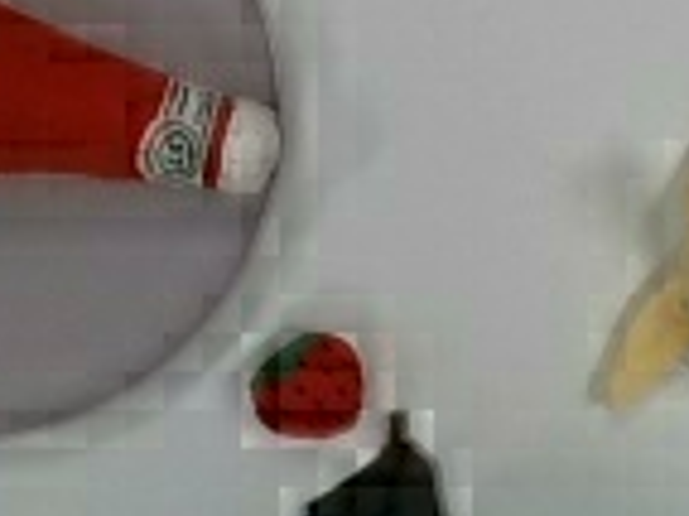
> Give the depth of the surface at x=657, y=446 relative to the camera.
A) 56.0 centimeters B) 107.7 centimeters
A)
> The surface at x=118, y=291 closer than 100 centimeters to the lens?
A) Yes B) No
A)
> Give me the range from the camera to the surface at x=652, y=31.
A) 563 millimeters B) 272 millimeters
A)
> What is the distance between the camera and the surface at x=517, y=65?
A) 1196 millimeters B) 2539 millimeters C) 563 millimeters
C)
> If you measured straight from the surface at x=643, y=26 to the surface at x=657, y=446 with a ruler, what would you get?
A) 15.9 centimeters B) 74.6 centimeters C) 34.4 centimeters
A)
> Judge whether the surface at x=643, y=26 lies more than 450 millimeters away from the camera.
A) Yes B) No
A)
